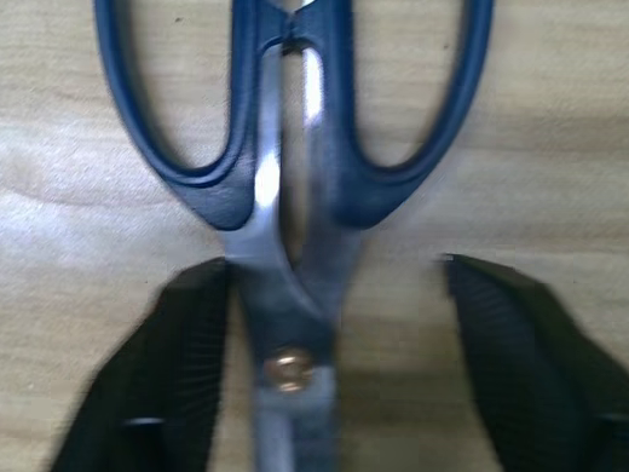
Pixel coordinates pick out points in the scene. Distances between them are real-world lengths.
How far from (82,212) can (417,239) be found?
0.076m

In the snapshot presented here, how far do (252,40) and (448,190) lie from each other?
52 millimetres

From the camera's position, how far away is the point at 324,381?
0.101 m

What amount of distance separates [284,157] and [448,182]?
1.41 inches

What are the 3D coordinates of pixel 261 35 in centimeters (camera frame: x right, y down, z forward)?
(-1.1, -4.2, 9.8)

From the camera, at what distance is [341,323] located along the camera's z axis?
104mm

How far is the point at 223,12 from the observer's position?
10.4cm

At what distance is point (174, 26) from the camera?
0.104 meters

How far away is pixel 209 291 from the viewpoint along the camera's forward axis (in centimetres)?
8.8

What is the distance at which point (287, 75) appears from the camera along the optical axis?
0.102 metres

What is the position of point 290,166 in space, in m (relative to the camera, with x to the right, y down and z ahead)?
(-0.005, -0.015, 0.102)

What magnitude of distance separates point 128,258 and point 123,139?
0.088 feet

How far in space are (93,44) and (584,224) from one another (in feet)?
0.382

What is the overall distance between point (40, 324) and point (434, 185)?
0.315 ft

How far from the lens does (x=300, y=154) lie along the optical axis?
103 mm

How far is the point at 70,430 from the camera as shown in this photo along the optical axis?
2.46 inches

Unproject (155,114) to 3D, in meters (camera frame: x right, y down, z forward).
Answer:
(-0.035, -0.027, 0.105)

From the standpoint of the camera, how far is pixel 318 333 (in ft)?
0.330
